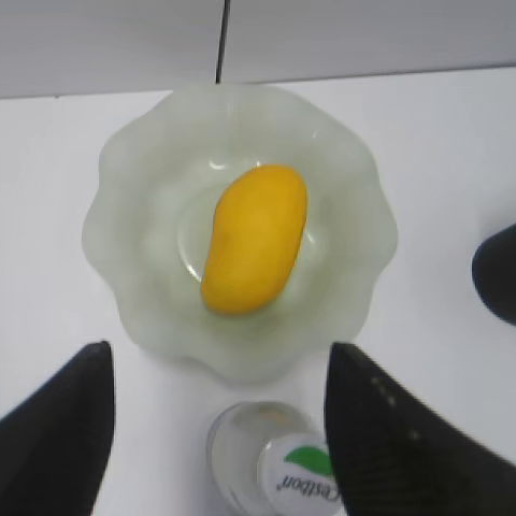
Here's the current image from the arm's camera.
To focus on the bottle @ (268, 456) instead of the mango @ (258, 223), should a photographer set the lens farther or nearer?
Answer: Nearer
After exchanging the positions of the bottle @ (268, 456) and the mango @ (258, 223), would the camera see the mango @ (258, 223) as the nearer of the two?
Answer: Yes
